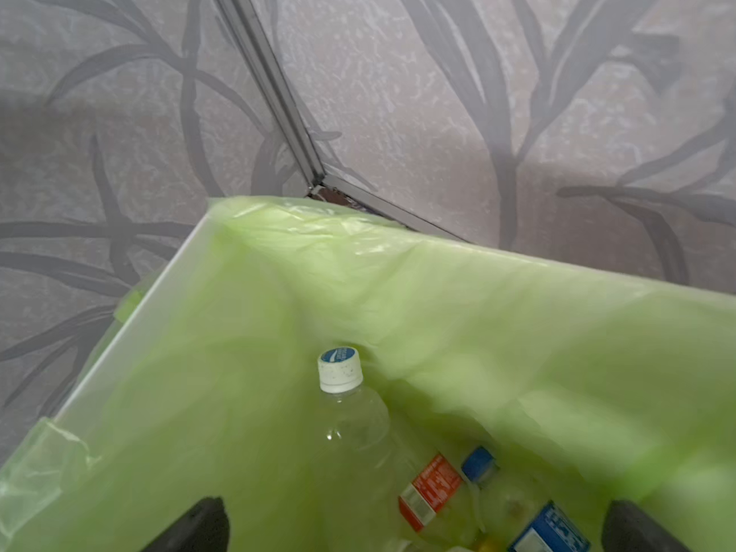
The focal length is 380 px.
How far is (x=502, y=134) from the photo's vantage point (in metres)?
0.390

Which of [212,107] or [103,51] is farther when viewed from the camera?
[212,107]

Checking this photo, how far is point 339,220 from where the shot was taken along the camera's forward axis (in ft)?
0.566

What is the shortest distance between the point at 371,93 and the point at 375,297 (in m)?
0.373

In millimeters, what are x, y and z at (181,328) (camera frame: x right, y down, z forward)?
(-82, 23, 183)

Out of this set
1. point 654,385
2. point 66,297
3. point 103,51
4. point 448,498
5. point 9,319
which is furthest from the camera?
point 66,297

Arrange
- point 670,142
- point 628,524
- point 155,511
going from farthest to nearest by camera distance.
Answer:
point 670,142 > point 155,511 > point 628,524

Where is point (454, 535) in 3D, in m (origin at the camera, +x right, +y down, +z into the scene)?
(0.077, 0.213, 0.319)

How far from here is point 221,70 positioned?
576mm

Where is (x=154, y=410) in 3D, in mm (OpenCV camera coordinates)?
(-93, 56, 179)

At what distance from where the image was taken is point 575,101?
0.312 m

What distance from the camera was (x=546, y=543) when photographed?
10.83 inches

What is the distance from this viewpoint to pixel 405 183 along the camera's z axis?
0.576m

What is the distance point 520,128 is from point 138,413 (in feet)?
1.211

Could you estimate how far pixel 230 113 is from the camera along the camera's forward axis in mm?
607

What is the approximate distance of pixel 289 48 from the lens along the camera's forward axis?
0.548 m

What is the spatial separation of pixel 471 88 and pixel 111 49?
41.2cm

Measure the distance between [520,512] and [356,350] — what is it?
0.686 feet

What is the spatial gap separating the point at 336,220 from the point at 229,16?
49.0 centimetres

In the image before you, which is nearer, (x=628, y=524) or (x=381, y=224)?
(x=628, y=524)

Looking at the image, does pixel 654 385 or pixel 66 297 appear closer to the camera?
pixel 654 385

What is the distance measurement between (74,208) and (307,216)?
48.0 centimetres

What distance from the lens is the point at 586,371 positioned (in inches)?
6.19
